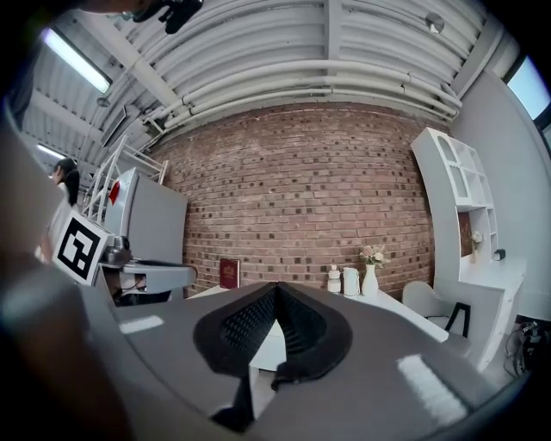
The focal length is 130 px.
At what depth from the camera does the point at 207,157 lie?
1.185m

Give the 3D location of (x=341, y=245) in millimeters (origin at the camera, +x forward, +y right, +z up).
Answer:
(830, 432, -185)

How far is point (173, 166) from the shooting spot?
50.58 inches

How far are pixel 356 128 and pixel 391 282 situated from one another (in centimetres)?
131.2

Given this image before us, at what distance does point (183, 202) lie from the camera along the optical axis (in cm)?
100.5

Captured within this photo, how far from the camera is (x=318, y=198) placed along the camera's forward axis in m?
0.912

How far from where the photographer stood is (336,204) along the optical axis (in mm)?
881

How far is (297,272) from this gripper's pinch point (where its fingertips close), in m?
0.824

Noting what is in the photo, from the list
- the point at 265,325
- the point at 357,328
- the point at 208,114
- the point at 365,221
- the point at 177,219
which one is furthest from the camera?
the point at 208,114

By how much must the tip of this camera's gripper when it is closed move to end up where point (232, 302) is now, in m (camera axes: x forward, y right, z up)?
(-0.037, -0.022, 0.001)

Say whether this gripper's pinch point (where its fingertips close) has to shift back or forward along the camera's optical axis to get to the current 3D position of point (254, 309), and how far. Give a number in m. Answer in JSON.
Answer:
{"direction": "back", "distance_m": 0.033}

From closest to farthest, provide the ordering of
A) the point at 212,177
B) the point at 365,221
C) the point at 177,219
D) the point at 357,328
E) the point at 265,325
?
the point at 357,328, the point at 265,325, the point at 365,221, the point at 177,219, the point at 212,177

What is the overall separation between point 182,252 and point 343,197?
1464 millimetres

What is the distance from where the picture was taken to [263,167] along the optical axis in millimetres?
1034

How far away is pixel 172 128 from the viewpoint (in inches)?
48.37

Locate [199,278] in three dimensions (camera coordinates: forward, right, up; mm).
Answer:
(973, -688, -529)

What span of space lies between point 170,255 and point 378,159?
1.868 meters

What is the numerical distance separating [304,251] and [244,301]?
83.9 cm

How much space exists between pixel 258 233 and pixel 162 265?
820 mm

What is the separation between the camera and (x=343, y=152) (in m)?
0.933

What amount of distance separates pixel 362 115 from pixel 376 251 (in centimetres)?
128.2

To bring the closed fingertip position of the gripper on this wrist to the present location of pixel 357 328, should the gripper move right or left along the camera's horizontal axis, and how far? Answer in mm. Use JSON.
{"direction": "right", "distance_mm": 43}

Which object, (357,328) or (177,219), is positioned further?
(177,219)

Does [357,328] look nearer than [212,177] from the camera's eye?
Yes

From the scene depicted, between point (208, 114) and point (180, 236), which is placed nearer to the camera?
point (180, 236)

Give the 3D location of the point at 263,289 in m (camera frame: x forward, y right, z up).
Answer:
(0.094, -0.011, -0.056)

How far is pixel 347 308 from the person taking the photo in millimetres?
61
